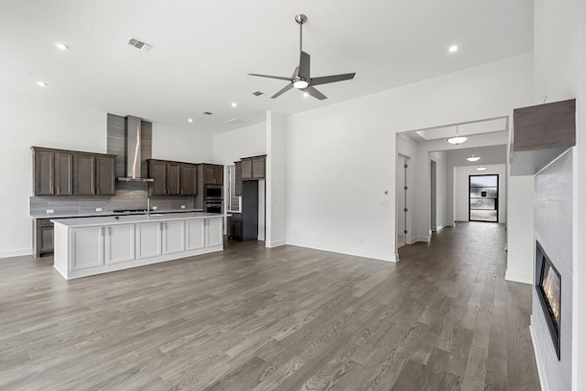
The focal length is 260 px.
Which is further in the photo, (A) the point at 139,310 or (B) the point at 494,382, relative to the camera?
(A) the point at 139,310

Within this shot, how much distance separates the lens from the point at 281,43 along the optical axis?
3.54 meters

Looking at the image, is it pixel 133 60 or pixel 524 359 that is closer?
pixel 524 359

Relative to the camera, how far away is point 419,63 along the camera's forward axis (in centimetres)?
414

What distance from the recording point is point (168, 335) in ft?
7.79

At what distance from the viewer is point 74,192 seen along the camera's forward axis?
580cm

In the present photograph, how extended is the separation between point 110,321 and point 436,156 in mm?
10263

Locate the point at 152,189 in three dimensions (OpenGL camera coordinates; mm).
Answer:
(-3941, 170, -7278)

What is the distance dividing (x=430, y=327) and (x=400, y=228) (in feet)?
15.9

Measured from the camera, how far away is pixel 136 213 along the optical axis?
696 cm

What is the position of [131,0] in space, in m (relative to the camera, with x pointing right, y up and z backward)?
(-1.69, 2.04, -2.74)

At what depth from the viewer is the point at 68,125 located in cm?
610

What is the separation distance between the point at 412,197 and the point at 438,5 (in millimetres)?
5537

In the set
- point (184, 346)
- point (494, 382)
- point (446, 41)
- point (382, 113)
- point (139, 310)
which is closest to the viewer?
point (494, 382)

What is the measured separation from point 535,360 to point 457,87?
3970 millimetres

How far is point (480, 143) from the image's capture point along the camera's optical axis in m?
7.63

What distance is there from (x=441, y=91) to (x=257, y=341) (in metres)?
4.79

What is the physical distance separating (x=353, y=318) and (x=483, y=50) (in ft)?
13.2

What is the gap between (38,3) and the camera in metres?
2.77

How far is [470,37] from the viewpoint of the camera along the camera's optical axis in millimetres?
3457

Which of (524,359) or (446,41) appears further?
(446,41)

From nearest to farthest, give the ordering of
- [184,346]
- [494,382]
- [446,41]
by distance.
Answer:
[494,382] → [184,346] → [446,41]

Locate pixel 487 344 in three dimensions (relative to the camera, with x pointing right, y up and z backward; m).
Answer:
(1.69, -1.30, -2.30)
